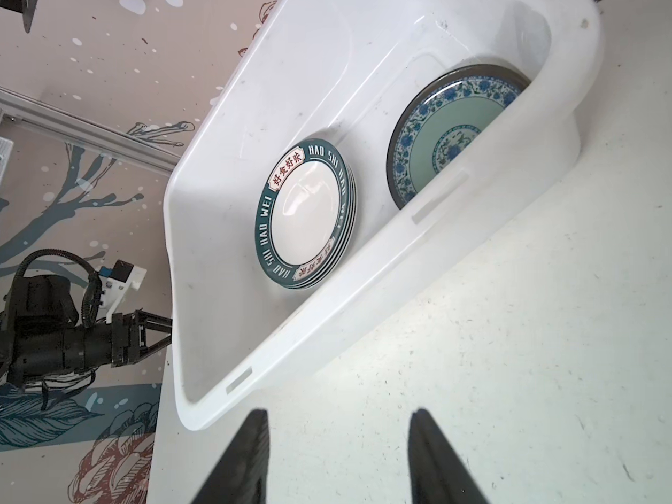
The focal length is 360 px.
**Question:** How far ahead of the fingertips, along the approach axis, is the white plastic bin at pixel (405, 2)? Reply in plain English.
**Answer:** 0.408m forward.

**Question:** Need to align with the teal floral plate at pixel (458, 104): what's my horizontal and vertical correction? Reply in plain English.
**Answer:** 0.124m right and 0.023m up should do it.

**Question:** Does the white plastic bin lie left or right of the jaws? Reply in plain English.
**Answer:** I'd say right.

**Question:** Where along the depth axis is the teal floral plate at pixel (458, 104), counting from the camera? Reply in plain English.
**Answer:** The depth is 0.356m.

